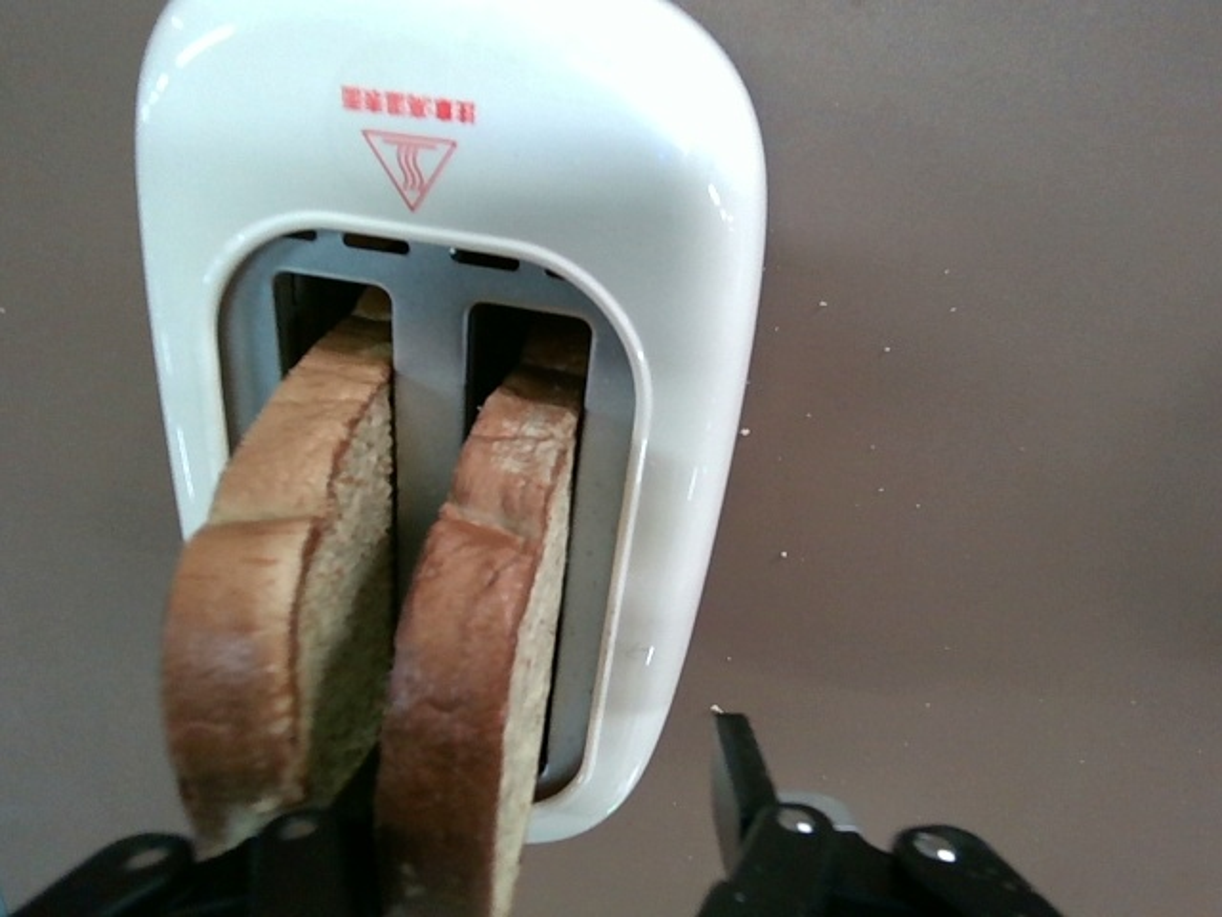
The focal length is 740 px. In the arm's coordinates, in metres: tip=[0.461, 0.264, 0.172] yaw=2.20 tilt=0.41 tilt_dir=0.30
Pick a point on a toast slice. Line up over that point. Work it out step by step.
Toast slice: pixel (281, 593)
Spot straight below the gripper: (585, 685)
Error right in the image ≈ -0.040 m
Error up in the image ≈ 0.059 m
Image right, in the arm's axes = (cos(yaw), sin(yaw)) = (cos(2.20), sin(2.20)) = (-0.589, 0.808)
Image up, in the arm's axes = (-sin(yaw), cos(yaw)) = (-0.808, -0.589)
Move = error right × image right + error up × image up = -0.040 × (-0.589, 0.808) + 0.059 × (-0.808, -0.589) = (-0.024, -0.067) m
Goal = tip + move = (0.461, 0.264) + (-0.024, -0.067) = (0.437, 0.197) m
Distance to move = √((-0.024)² + (-0.067)²) = 0.071 m
Lined up before the move (within 0.02 m)? 0.071 ≥ 0.02, so no
